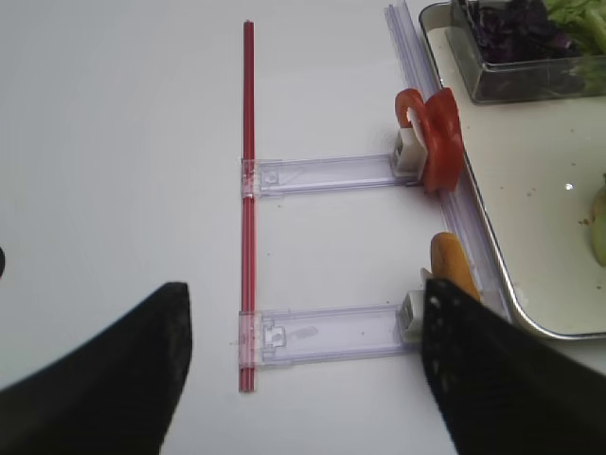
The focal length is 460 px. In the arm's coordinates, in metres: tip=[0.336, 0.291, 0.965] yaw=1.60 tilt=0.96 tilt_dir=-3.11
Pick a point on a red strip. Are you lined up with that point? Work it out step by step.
Red strip: at (247, 189)
Where the gripper would land if lowered vertically: (303, 426)
Error right in the image ≈ -0.041 m
Error up in the image ≈ 0.163 m
Image right, in the arm's axes = (cos(yaw), sin(yaw)) = (cos(1.60), sin(1.60)) = (-0.029, 1.000)
Image up, in the arm's axes = (-sin(yaw), cos(yaw)) = (-1.000, -0.029)
Move = error right · image right + error up · image up = -0.041 · (-0.029, 1.000) + 0.163 · (-1.000, -0.029) = (-0.162, -0.046) m
Target = tip + move = (0.336, 0.291) + (-0.162, -0.046) = (0.174, 0.245) m
Distance to move = √((-0.162)² + (-0.046)²) = 0.168 m
Lined up (within 0.02 m)? 0.168 ≥ 0.02, so no
